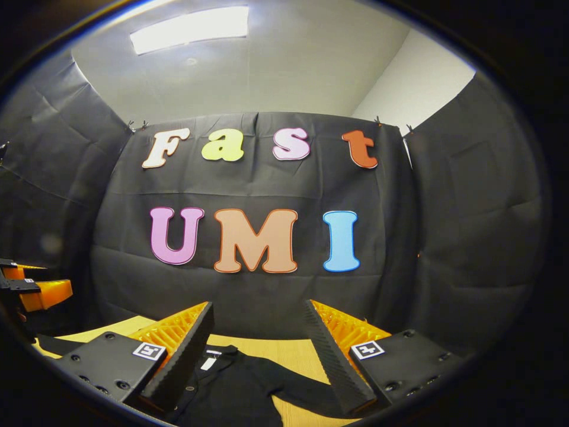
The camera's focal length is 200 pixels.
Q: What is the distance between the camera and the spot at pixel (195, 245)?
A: 79.4 cm.
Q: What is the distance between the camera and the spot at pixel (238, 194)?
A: 88.0 cm.
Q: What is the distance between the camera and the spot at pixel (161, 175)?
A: 92.5 cm.
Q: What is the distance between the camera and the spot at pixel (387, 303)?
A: 73.7 cm.
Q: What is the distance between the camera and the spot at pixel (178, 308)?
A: 68.9 cm.
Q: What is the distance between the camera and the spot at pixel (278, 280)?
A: 75.6 cm.
